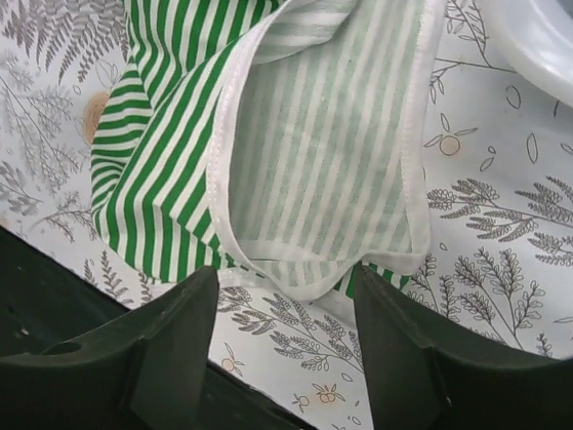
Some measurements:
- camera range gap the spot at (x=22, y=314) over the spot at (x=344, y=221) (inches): 4.5
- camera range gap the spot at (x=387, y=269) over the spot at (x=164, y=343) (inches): 4.2
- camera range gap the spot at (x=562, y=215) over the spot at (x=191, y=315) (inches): 2.5
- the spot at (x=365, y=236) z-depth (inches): 8.3
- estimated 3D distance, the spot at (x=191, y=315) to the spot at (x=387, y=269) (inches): 4.5
